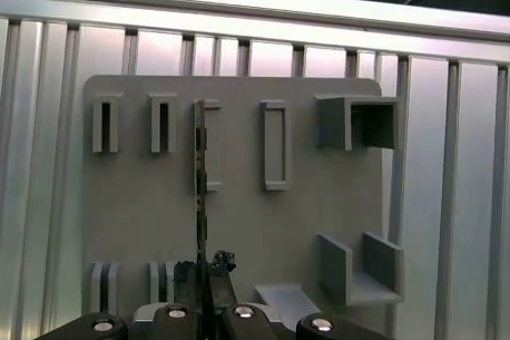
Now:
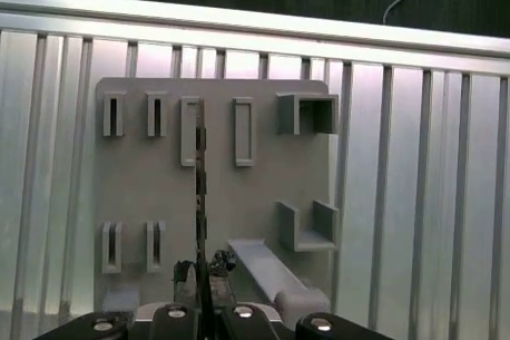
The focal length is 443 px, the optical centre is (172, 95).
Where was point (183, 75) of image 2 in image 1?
[196, 72]
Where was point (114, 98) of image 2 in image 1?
[106, 102]
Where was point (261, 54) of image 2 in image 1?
[295, 45]
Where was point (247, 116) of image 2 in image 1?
[280, 125]
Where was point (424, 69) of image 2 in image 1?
[499, 65]
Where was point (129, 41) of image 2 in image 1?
[127, 29]
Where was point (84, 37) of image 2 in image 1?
[68, 23]
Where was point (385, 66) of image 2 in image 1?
[451, 61]
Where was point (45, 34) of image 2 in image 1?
[18, 19]
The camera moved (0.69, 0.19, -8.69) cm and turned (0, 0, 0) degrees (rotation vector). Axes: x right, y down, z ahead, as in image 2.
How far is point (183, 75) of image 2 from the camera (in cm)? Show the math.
Same point in image 1: (196, 72)
Lens distortion: small
With the camera's turn undone = (196, 72) rotated by (0, 0, 0) degrees = (196, 72)
Shift in x = 196 − 183 = 13 px
Pixels from centre = 196 − 172 = 24 px
Depth = (focal length × move right − pixels from centre × move ahead) / shift = (443 × 0.69 − 24 × (-8.69)) / 13 = (305.67 − (-208.56)) / 13 = 514.23 / 13 = 39.6 cm
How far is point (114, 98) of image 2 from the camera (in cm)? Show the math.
Same point in image 1: (106, 102)
Lens distortion: small
With the camera's turn undone = (106, 102) rotated by (0, 0, 0) degrees = (106, 102)
Shift in x = 106 − 114 = -8 px, too small to triangulate
Depth ≈ 36.4 cm
